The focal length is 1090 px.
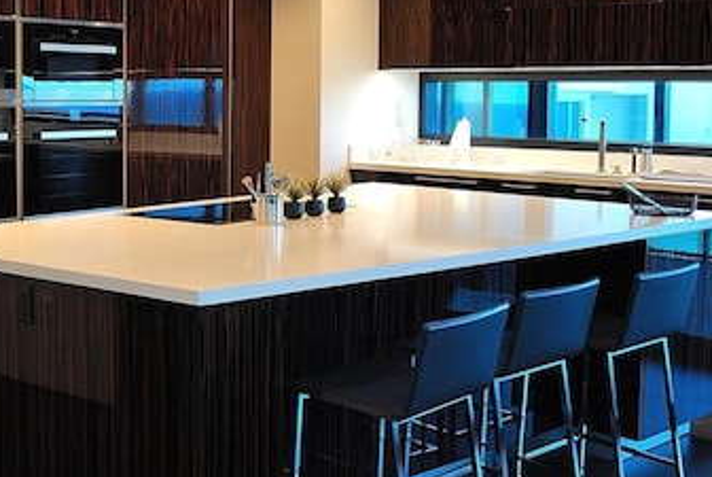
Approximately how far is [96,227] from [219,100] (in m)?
3.51

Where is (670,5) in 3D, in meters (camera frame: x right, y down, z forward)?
(1.85, -1.38, 6.52)

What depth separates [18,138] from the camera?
5.84m

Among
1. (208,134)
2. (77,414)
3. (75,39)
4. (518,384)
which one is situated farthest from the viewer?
(208,134)

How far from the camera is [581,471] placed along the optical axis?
411 centimetres

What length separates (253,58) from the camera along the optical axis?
744 centimetres

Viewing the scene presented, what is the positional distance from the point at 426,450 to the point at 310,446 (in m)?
0.65

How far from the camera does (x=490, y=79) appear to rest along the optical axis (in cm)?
785

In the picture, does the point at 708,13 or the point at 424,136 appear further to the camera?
the point at 424,136

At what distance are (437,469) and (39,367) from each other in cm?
164

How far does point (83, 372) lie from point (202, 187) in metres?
4.20

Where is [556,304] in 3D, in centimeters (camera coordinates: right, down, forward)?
(61, 20, 342)

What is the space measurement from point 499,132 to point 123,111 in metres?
2.79

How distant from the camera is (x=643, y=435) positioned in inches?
174

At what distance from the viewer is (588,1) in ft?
22.5

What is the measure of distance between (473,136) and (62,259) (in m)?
5.27

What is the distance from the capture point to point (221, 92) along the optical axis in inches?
284

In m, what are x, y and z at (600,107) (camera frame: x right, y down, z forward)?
(1.62, -0.88, 7.34)

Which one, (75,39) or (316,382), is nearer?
(316,382)

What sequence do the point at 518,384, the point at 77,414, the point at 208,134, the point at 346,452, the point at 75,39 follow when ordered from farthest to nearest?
the point at 208,134 > the point at 75,39 > the point at 518,384 > the point at 346,452 > the point at 77,414

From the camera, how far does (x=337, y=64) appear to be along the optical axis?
24.6 ft

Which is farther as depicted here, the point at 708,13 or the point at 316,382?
the point at 708,13

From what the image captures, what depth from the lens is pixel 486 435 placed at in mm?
4406
